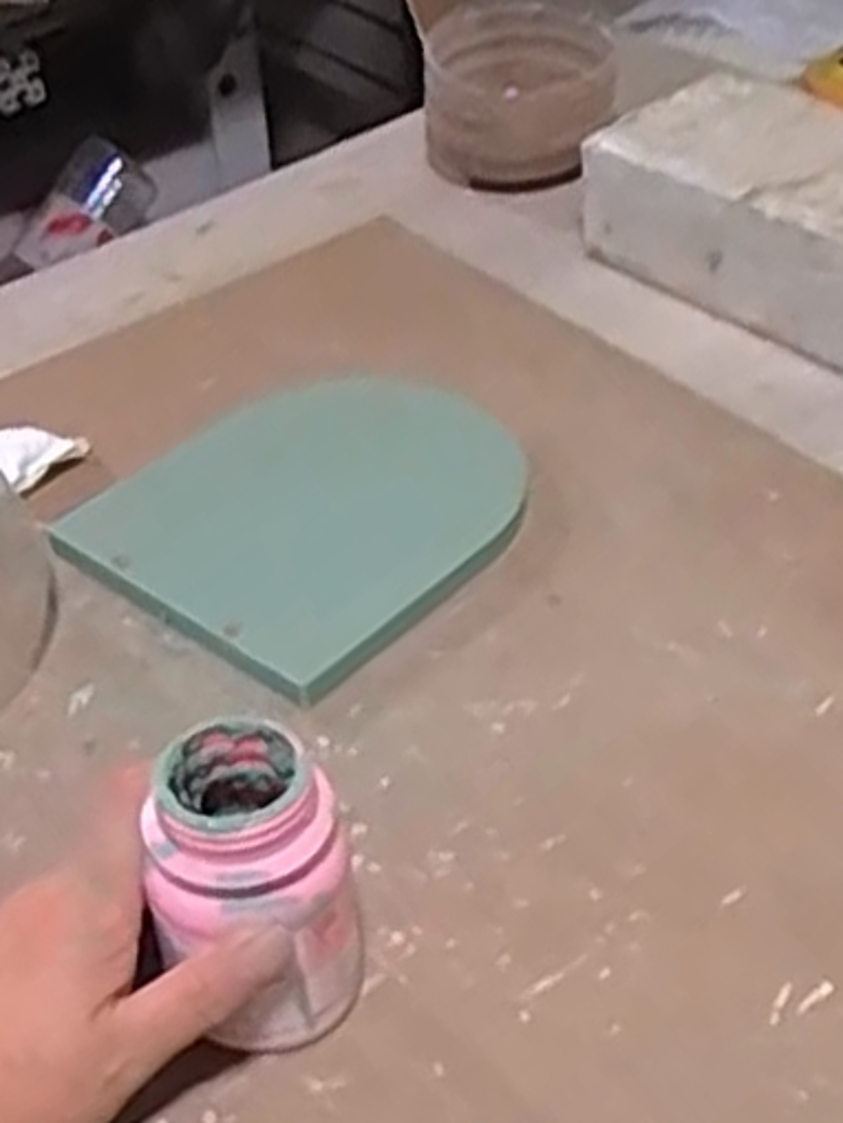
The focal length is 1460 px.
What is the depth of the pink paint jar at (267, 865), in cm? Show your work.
Edge pixels: (218, 720), (281, 1053)
Physical span ≈ 9.5 cm
Apparent span = √((281 − 218)² + (1053 − 720)²) = 339 px
Depth = focal length × physical span ÷ apparent span = 1460 × 9.5 ÷ 339 = 40.9 cm
